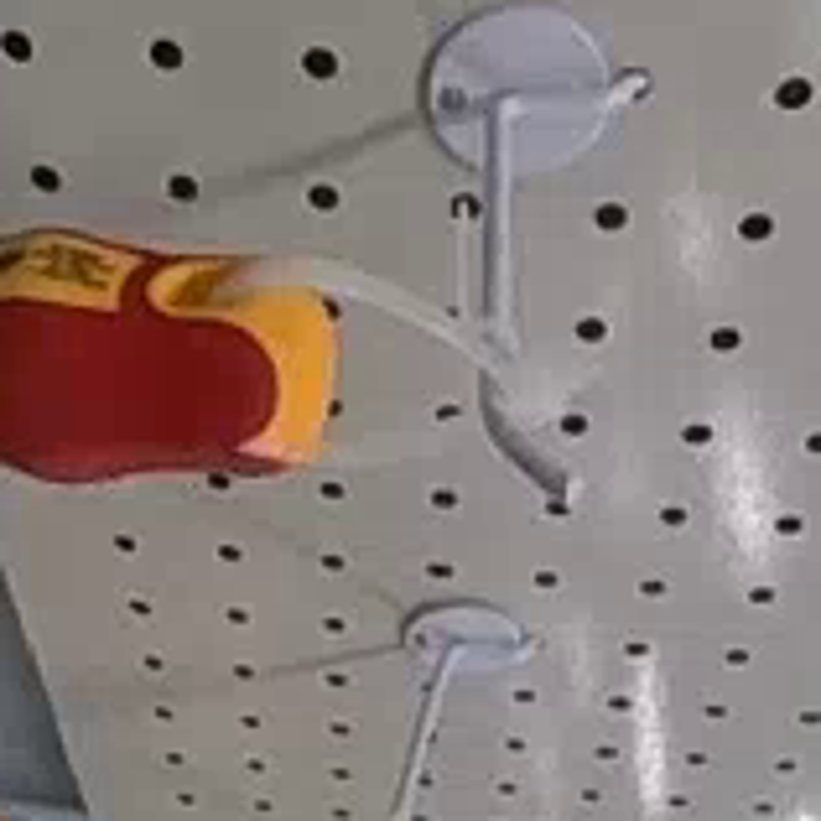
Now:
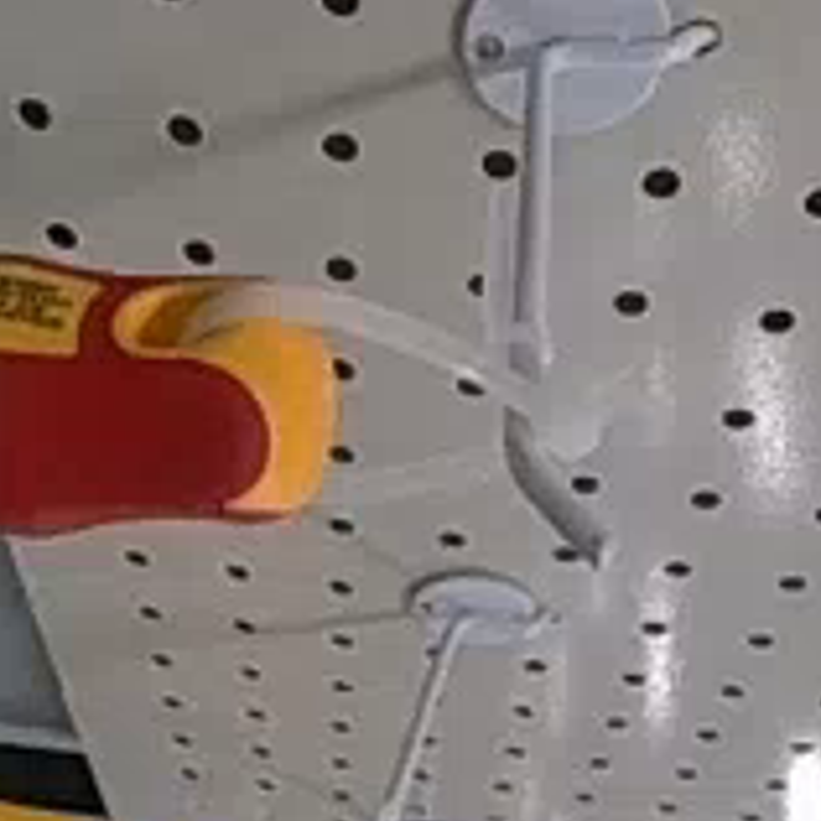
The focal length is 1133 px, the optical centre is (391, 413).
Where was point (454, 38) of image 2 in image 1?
[420, 93]
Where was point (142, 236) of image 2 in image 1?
hidden
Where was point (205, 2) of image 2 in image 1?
[196, 71]
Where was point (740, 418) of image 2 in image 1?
[698, 433]
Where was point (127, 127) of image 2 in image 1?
[130, 187]
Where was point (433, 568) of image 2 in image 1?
[423, 600]
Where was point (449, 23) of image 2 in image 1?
[415, 80]
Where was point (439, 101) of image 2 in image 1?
[409, 150]
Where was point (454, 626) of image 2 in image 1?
[446, 657]
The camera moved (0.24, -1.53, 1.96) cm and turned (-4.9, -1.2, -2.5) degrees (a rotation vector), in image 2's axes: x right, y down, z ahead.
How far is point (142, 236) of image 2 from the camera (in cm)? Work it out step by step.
Match in image 1: hidden, so can't triangulate
Depth ≈ 22.8 cm
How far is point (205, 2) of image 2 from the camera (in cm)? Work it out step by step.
Match in image 1: (196, 71)
Lens distortion: small
Without the rotation = (196, 71) rotated by (4.9, 1.2, 2.5) degrees = (232, -44)
Disparity in y = -44 - 2 = -46 px
Pixels from centre = -44 - 413 = -457 px
Depth = (focal length * move down - pixels from centre * move ahead) / disparity = (1133 * (-1.53) - (-457) * 1.96) / (-46) = (-1733.49 - (-895.72)) / (-46) = -837.77 / (-46) = 18.2 cm
